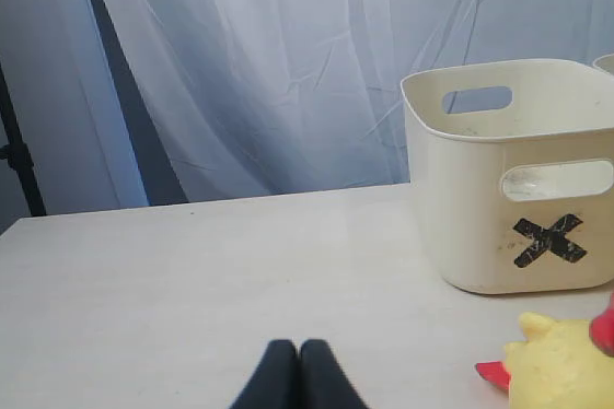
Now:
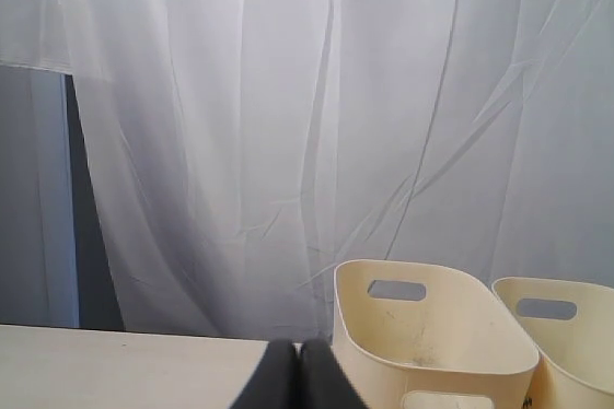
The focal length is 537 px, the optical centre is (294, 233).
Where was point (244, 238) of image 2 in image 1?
[297, 93]
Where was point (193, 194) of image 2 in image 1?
[233, 53]
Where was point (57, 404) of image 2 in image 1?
[134, 268]
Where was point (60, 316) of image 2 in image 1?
hidden
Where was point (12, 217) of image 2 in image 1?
[65, 124]
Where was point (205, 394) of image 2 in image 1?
[280, 241]
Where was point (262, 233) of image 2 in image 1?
[315, 82]
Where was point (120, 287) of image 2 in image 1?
[184, 177]
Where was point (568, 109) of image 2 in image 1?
out of view
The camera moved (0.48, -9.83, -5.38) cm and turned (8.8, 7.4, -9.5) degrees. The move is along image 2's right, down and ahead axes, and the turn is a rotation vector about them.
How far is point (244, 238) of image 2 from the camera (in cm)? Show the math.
Match in image 1: (297, 93)
Lens distortion: small
Without the rotation = (297, 93) rotated by (-8.8, -7.4, 9.5) degrees = (244, 174)
Parallax in y = 174 - 238 = -64 px
Pixels from centre = 174 - 233 = -59 px
Depth = (focal length * move down - pixels from centre * move ahead) / parallax = (537 * (-9.83) - (-59) * (-5.38)) / (-64) = (-5278.71 - 317.42) / (-64) = -5596.13 / (-64) = 87.4 cm
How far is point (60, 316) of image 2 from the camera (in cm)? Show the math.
Match in image 1: hidden, so can't triangulate
Estimated depth ≈ 111.4 cm
